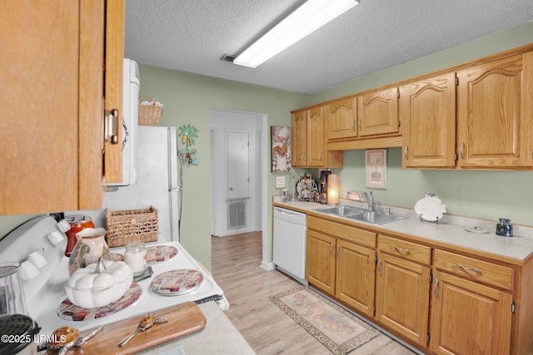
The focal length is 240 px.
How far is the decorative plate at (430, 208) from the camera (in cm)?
224.6
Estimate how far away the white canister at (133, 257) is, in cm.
114.1
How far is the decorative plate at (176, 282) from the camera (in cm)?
105.6
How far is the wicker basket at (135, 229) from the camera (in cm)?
161.5
